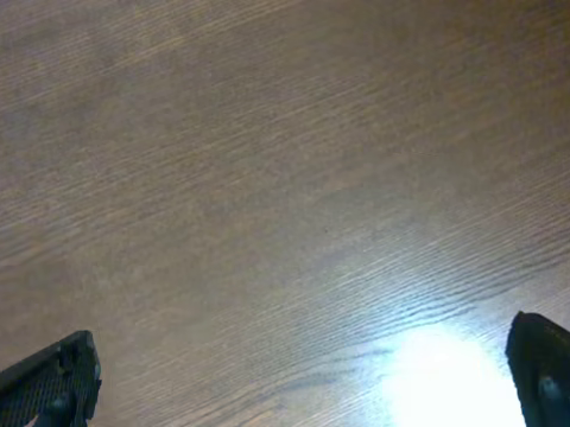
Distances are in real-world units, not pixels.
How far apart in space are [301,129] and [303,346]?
0.538 feet

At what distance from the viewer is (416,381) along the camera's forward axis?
30.5 cm

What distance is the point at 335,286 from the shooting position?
0.967ft

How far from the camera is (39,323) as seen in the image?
26.4 centimetres

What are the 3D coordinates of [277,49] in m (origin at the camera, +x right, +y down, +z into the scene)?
(-0.006, -0.123, 0.287)

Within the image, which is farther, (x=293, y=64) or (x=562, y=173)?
(x=562, y=173)

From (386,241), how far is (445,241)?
5.0 cm

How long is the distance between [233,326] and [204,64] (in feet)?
0.633

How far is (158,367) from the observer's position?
276 millimetres

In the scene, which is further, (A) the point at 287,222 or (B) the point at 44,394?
(A) the point at 287,222

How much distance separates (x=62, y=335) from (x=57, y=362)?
8.82 inches

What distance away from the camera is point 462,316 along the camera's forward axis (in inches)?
12.21

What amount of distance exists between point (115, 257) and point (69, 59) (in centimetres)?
14.2

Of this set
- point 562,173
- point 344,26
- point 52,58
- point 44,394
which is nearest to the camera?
point 44,394

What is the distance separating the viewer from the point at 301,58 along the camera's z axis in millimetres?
289

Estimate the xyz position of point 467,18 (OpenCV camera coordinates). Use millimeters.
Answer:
(148, -158, 309)

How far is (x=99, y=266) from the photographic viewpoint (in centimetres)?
27.0

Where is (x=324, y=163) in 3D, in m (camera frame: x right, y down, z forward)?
(0.030, -0.038, 0.293)

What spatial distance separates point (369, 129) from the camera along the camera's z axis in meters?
0.298

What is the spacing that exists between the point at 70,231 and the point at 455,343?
0.998ft

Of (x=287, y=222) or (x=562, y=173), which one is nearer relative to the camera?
(x=287, y=222)

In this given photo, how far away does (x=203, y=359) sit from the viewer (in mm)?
281

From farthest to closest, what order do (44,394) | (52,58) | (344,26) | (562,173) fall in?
(562,173)
(344,26)
(52,58)
(44,394)
